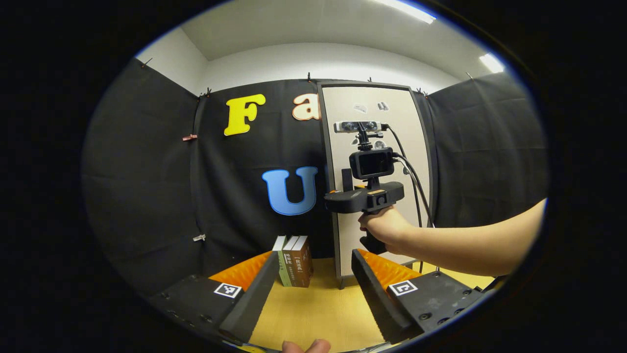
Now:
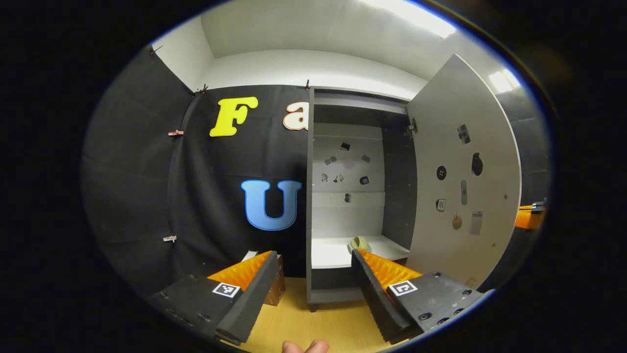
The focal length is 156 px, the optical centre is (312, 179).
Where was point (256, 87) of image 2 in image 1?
[259, 84]
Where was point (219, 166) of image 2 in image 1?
[238, 162]
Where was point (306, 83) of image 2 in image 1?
[308, 76]
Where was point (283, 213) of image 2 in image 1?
[304, 197]
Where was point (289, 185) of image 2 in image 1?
[306, 170]
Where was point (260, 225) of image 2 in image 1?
[285, 212]
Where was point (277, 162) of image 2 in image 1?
[292, 151]
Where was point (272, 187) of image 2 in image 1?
[291, 174]
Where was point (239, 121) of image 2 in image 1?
[250, 118]
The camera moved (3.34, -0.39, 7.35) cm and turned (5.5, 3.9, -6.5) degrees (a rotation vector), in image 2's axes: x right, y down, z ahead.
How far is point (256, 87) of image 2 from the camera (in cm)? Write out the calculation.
Same point in image 1: (259, 84)
Lens distortion: too large to triangulate
Estimated depth ≈ 82.6 cm
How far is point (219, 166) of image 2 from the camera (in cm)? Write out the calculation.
Same point in image 1: (238, 162)
Lens distortion: too large to triangulate
Estimated depth ≈ 75.6 cm
